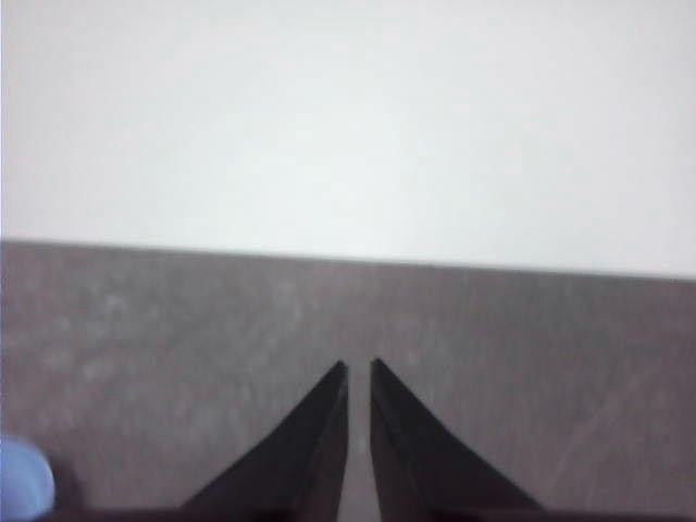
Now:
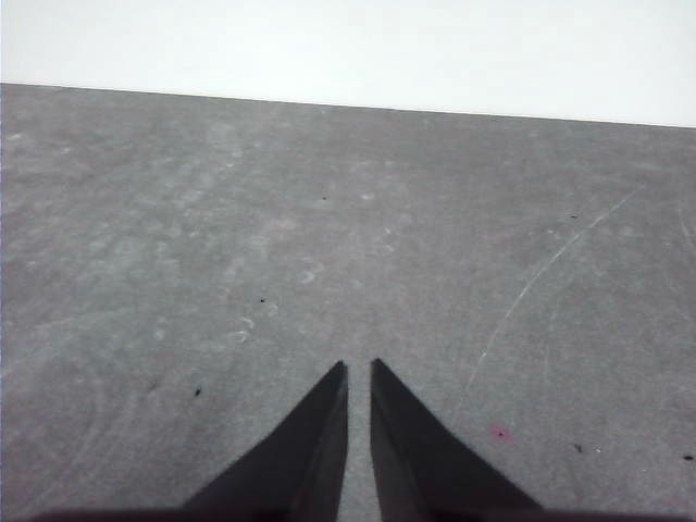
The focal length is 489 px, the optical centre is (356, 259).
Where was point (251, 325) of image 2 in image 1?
hidden
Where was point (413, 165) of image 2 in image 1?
[454, 323]
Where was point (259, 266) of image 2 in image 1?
hidden
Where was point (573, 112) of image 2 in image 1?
[605, 268]
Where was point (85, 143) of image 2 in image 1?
[171, 301]
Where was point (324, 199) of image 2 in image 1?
hidden
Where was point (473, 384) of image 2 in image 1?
out of view
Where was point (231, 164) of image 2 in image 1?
[292, 322]
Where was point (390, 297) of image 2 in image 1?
hidden
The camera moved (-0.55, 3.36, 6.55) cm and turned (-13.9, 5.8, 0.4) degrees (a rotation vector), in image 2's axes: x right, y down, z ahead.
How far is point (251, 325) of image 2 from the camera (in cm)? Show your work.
Same point in image 1: hidden, so can't triangulate
Estimated depth ~ 31.0 cm
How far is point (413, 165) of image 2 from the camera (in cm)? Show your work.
Same point in image 1: (454, 323)
Lens distortion: small
Without the rotation = (454, 323) rotated by (13.9, -5.8, -0.4) degrees = (403, 203)
Shift in y = 203 - 165 = 38 px
Pixels from centre = 203 - 259 = -56 px
Depth = (focal length * move down - pixels from centre * move ahead) / shift = (489 * 3.36 - (-56) * 6.55) / 38 = (1643.04 - (-366.8)) / 38 = 2009.84 / 38 = 52.9 cm
